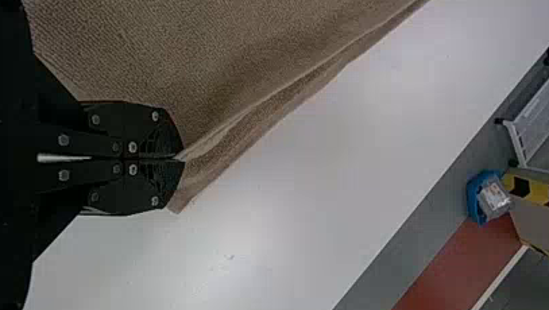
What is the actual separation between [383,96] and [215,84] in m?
0.171

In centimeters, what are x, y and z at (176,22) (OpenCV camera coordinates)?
(-6.7, -9.1, 20.2)

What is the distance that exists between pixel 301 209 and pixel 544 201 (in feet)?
6.841

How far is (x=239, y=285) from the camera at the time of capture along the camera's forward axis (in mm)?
282

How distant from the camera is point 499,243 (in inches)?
83.51

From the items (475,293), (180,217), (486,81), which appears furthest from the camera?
(475,293)

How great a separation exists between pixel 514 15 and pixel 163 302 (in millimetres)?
494

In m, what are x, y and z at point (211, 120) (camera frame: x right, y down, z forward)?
(-0.049, -0.026, 0.227)

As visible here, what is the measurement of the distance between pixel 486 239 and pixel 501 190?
0.532 meters

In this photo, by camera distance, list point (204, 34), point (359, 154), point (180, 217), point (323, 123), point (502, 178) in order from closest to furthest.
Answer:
point (204, 34) < point (180, 217) < point (323, 123) < point (359, 154) < point (502, 178)

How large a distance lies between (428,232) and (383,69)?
1.731m

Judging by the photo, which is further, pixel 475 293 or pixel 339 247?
pixel 475 293

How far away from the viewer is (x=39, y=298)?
0.215 m

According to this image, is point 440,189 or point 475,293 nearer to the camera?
point 440,189

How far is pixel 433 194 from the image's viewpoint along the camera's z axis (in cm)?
163.8

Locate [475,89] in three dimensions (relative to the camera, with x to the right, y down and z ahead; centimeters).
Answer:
(24.5, -8.0, 34.8)

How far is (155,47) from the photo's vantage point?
202mm

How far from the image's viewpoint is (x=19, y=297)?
96 millimetres

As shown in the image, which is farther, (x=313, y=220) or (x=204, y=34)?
(x=313, y=220)

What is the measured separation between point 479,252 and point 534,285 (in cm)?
115.8

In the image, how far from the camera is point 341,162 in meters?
0.294

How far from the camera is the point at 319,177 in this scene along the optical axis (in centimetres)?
28.8

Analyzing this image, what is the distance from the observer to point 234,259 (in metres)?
0.273
